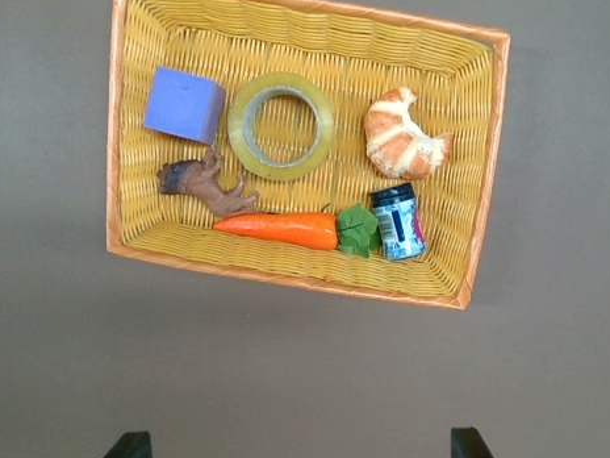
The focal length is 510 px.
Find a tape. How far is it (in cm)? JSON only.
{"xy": [276, 84], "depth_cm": 54.3}
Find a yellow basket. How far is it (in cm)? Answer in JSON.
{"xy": [224, 33], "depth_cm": 55.2}
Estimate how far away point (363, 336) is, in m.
0.616
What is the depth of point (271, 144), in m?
0.580
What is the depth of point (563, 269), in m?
0.600
